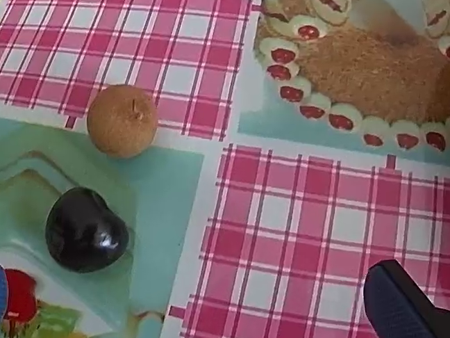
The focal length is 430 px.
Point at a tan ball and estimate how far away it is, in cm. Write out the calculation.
Location: (121, 113)
Endpoints: (122, 85), (122, 157)
Size in pixels = 157 − 85 = 72 px
True size ≈ 2.4 cm
Distance from the camera = focal length × true size ÷ size in pixels = 430 × 2.4 ÷ 72 = 14.3 cm
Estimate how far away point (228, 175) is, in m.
0.147
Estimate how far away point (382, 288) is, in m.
0.093
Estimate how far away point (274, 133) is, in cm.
14.9
